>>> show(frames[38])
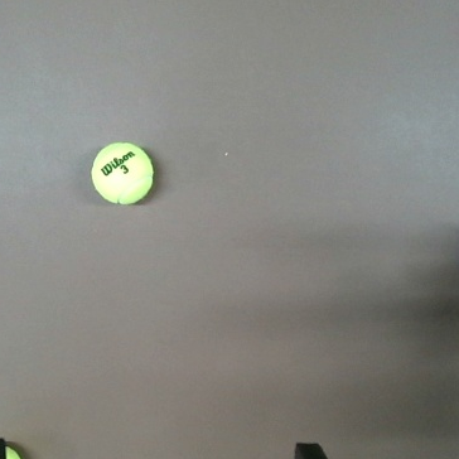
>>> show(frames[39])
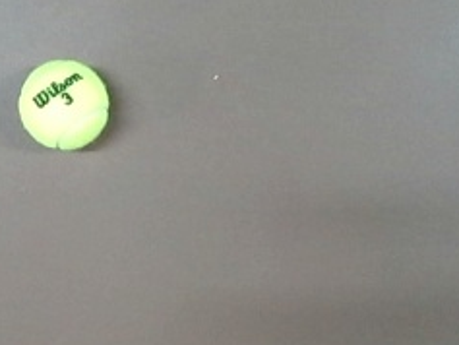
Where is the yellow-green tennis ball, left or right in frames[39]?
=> left
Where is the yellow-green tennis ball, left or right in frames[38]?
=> left
